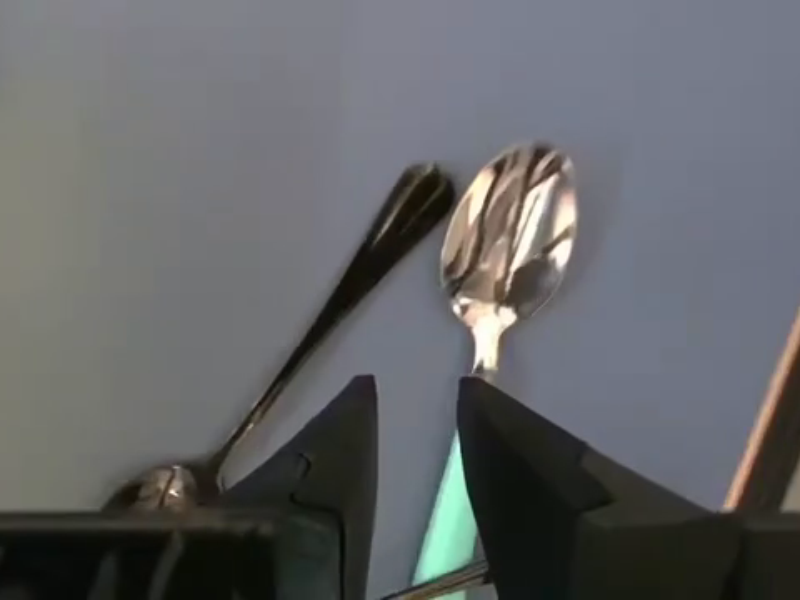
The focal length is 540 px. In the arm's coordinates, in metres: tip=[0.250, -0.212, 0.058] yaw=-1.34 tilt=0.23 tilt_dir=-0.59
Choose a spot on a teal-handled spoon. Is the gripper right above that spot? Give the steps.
Teal-handled spoon: pixel (507, 250)
Going straight down, the gripper lands at: (370, 329)
Gap right in the picture: about 0.043 m
Gap up in the picture: about 0.025 m
Picture right, in the arm's axes = (cos(yaw), sin(yaw)) = (cos(-1.34), sin(-1.34)) = (0.229, -0.973)
Picture up, in the arm's axes = (-sin(yaw), cos(yaw)) = (0.973, 0.229)
Move = gap right * picture right + gap up * picture up = 0.043 * (0.229, -0.973) + 0.025 * (0.973, 0.229) = (0.034, -0.036) m
Goal = tip + move = (0.250, -0.212) + (0.034, -0.036) = (0.284, -0.248) m
Distance to move = sqrt(0.034^2 + (-0.036)^2) = 0.050 m
Lined up (within 0.02 m)? 0.050 >= 0.02, so no
